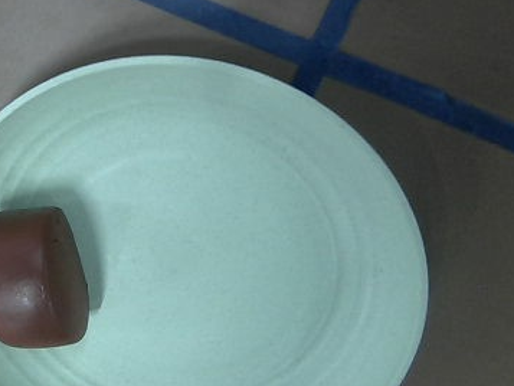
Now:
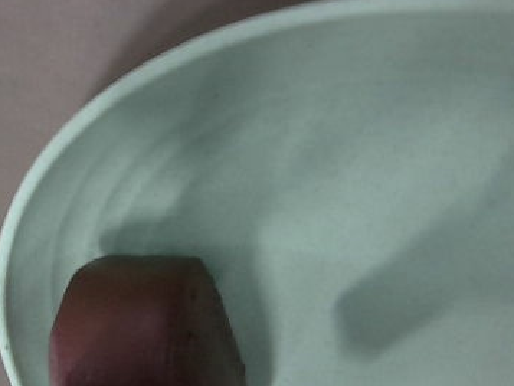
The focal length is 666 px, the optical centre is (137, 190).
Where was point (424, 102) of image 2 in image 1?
[170, 115]
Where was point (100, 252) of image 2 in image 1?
[0, 208]
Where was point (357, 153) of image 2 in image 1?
[142, 142]
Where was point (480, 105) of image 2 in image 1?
[195, 116]
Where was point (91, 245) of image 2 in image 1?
out of view
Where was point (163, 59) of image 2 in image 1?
[45, 84]
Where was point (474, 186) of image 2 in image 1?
[198, 159]
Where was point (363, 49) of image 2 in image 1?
[139, 85]
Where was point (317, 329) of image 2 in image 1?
[127, 252]
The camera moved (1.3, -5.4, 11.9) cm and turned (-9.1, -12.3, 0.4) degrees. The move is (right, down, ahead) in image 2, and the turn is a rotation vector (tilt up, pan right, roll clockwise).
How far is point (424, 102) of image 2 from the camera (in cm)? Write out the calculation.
Same point in image 1: (170, 115)
Lens distortion: small
Corrected for the turn = (170, 115) rotated by (9.1, 12.3, -0.4) degrees = (320, -1)
Disparity in x = 320 - 424 = -104 px
Pixels from centre = 320 - 137 = 183 px
Depth = (focal length · move right - pixels from centre · move ahead) / disparity = (666 · 1.3 - 183 · 11.9) / (-104) = (865.8 - 2177.7) / (-104) = -1311.9 / (-104) = 12.6 cm
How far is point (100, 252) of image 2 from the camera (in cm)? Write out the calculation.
Same point in image 1: (0, 208)
Lens distortion: small
Corrected for the turn = (0, 208) rotated by (9.1, 12.3, -0.4) degrees = (144, 102)
Disparity in y = 102 - 252 = -150 px
Pixels from centre = 102 - 190 = -88 px
Depth = (focal length · move down - pixels from centre · move ahead) / disparity = (666 · (-5.4) - (-88) · 11.9) / (-150) = (-3596.4 - (-1047.2)) / (-150) = -2549.2 / (-150) = 17.0 cm
